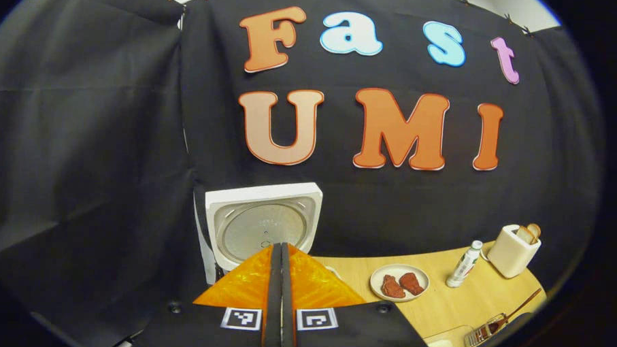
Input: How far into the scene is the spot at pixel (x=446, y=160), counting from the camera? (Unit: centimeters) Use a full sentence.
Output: The spot at pixel (x=446, y=160) appears at a camera distance of 69.8 cm.
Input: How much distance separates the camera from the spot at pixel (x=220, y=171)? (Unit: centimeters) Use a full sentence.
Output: The distance from the camera to the spot at pixel (x=220, y=171) is 83.7 cm.
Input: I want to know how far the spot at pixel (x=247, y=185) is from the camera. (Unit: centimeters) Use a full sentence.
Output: The z-distance from the camera to the spot at pixel (x=247, y=185) is 84.8 cm.
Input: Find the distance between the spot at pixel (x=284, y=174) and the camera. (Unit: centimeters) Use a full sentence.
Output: The camera is separated from the spot at pixel (x=284, y=174) by 79.9 cm.
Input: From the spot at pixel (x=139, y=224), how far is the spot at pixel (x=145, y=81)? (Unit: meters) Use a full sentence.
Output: The distance of the spot at pixel (x=139, y=224) from the spot at pixel (x=145, y=81) is about 0.582 m.
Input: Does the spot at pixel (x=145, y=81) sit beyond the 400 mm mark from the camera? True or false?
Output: True
